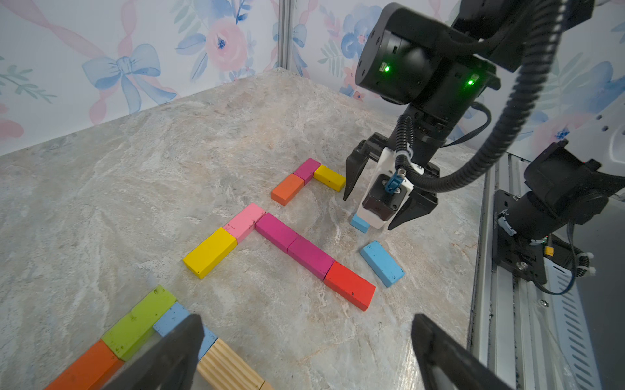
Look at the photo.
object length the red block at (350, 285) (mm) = 61
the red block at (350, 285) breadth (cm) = 3
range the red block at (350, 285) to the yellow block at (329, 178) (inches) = 8
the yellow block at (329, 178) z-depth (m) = 0.41
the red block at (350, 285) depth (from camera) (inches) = 11
